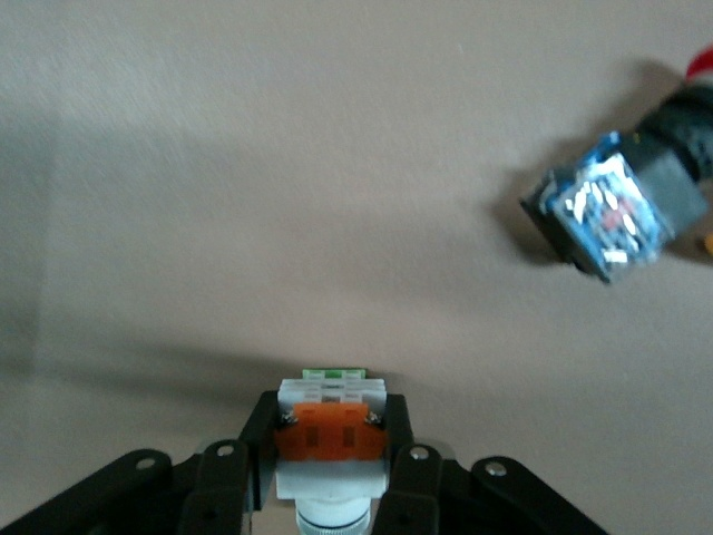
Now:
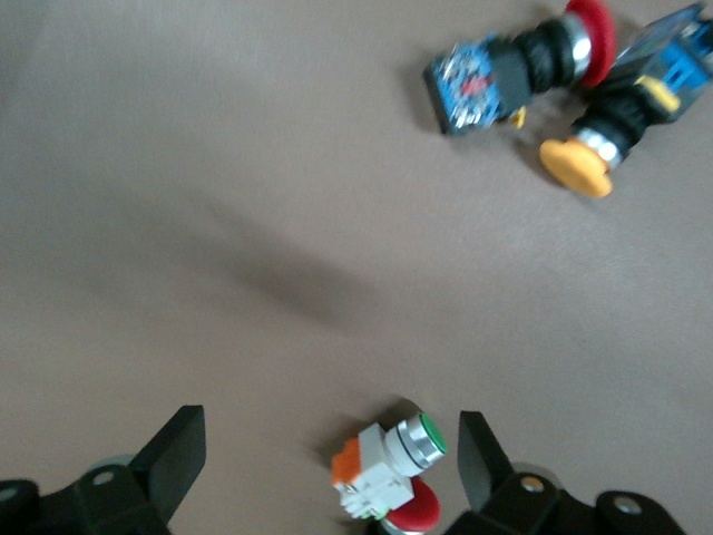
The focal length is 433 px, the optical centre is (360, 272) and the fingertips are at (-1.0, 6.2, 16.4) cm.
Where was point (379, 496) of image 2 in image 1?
out of view
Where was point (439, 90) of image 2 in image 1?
[572, 234]
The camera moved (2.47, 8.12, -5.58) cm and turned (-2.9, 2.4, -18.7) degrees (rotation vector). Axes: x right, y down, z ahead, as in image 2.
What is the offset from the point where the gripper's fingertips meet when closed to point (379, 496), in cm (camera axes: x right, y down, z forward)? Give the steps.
In image 1: out of view, so can't triangulate
Estimated depth ≈ 22.9 cm
Right of the camera ≈ 1.0 cm
Down from the camera ≈ 12.0 cm
From the fingertips = (right, down, depth) - fingertips = (1.0, 12.0, 22.9) - (-1.0, 6.2, 16.4) = (2.0, 5.8, 6.5) cm
Would the fingertips close on that exact spot? no
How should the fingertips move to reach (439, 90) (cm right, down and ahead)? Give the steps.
In image 1: (572, 234)
Lens distortion: small
With the camera's turn undone = (572, 234) rotated by (2.9, -2.4, 18.7) degrees = (555, 279)
Parallax in y = 279 - 90 = 189 px
Pixels from centre = 279 - 272 = 7 px
Depth = (focal length * move down - pixels from centre * move ahead) / parallax = (433 * 8.12 - 7 * (-5.58)) / 189 = (3515.96 - (-39.06)) / 189 = 3555.02 / 189 = 18.8 cm
Right of the camera = (x - centre x) * depth / focal length = (439 - 360) * 18.8 / 433 = 3.4 cm
Down from the camera = (y - centre y) * depth / focal length = (90 - 272) * 18.8 / 433 = -7.9 cm
From the fingertips = (right, down, depth) - fingertips = (3.4, -7.9, 18.8) - (-1.0, 6.2, 16.4) = (4.4, -14.1, 2.4) cm
Would the fingertips close on that exact spot? no
